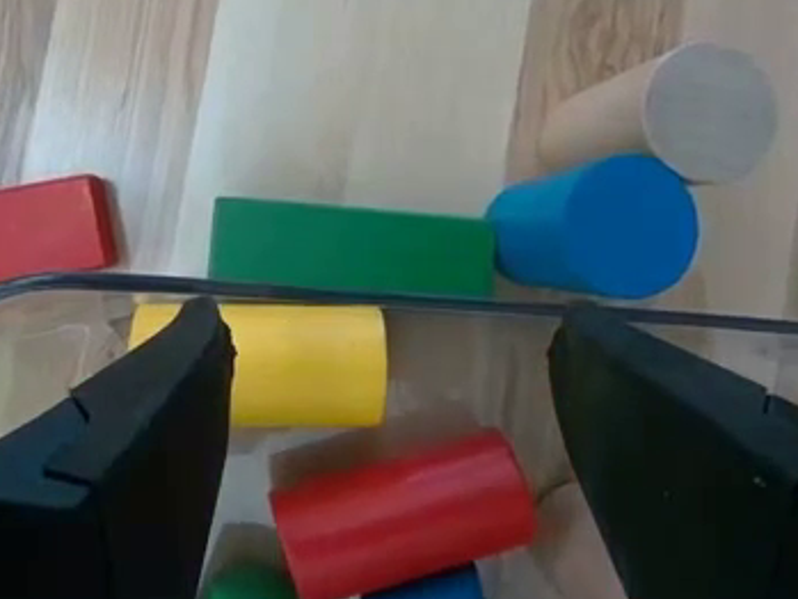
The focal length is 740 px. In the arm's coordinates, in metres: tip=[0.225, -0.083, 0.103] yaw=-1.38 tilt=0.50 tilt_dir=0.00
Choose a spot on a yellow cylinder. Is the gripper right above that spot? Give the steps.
Yellow cylinder: pixel (309, 371)
Going straight down, the gripper lands at: (336, 330)
Error right in the picture ≈ -0.006 m
Error up in the picture ≈ -0.010 m
Picture right, in the arm's axes = (cos(yaw), sin(yaw)) = (cos(-1.38), sin(-1.38)) = (0.190, -0.982)
Picture up, in the arm's axes = (-sin(yaw), cos(yaw)) = (0.982, 0.190)
Move = error right × picture right + error up × picture up = -0.006 × (0.190, -0.982) + (-0.010) × (0.982, 0.190) = (-0.011, 0.004) m
Target = tip + move = (0.225, -0.083) + (-0.011, 0.004) = (0.214, -0.079) m
Distance to move = √((-0.011)² + 0.004²) = 0.012 m
Lined up (within 0.02 m)? 0.012 < 0.02, so yes
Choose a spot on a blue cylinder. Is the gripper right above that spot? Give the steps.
Blue cylinder: pixel (595, 225)
Going straight down, the gripper lands at: (336, 330)
Error right in the picture ≈ 0.049 m
Error up in the picture ≈ 0.021 m
Picture right, in the arm's axes = (cos(yaw), sin(yaw)) = (cos(-1.38), sin(-1.38)) = (0.190, -0.982)
Picture up, in the arm's axes = (-sin(yaw), cos(yaw)) = (0.982, 0.190)
Move = error right × picture right + error up × picture up = 0.049 × (0.190, -0.982) + 0.021 × (0.982, 0.190) = (0.030, -0.044) m
Target = tip + move = (0.225, -0.083) + (0.030, -0.044) = (0.255, -0.127) m
Distance to move = √(0.030² + (-0.044)²) = 0.053 m
Lined up (within 0.02 m)? 0.053 ≥ 0.02, so no
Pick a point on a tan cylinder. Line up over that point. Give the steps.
Tan cylinder: pixel (682, 110)
Going straight down, the gripper lands at: (336, 330)
Error right in the picture ≈ 0.069 m
Error up in the picture ≈ 0.045 m
Picture right, in the arm's axes = (cos(yaw), sin(yaw)) = (cos(-1.38), sin(-1.38)) = (0.190, -0.982)
Picture up, in the arm's axes = (-sin(yaw), cos(yaw)) = (0.982, 0.190)
Move = error right × picture right + error up × picture up = 0.069 × (0.190, -0.982) + 0.045 × (0.982, 0.190) = (0.057, -0.059) m
Target = tip + move = (0.225, -0.083) + (0.057, -0.059) = (0.282, -0.142) m
Distance to move = √(0.057² + (-0.059)²) = 0.082 m
Already lined up (within 0.02 m)? 0.082 ≥ 0.02, so no
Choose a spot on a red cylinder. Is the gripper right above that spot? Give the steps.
Red cylinder: pixel (401, 520)
Going straight down, the gripper lands at: (336, 330)
Error right in the picture ≈ 0.016 m
Error up in the picture ≈ -0.045 m
Picture right, in the arm's axes = (cos(yaw), sin(yaw)) = (cos(-1.38), sin(-1.38)) = (0.190, -0.982)
Picture up, in the arm's axes = (-sin(yaw), cos(yaw)) = (0.982, 0.190)
Move = error right × picture right + error up × picture up = 0.016 × (0.190, -0.982) + (-0.045) × (0.982, 0.190) = (-0.041, -0.024) m
Target = tip + move = (0.225, -0.083) + (-0.041, -0.024) = (0.184, -0.107) m
Distance to move = √((-0.041)² + (-0.024)²) = 0.048 m
Lined up (within 0.02 m)? 0.048 ≥ 0.02, so no
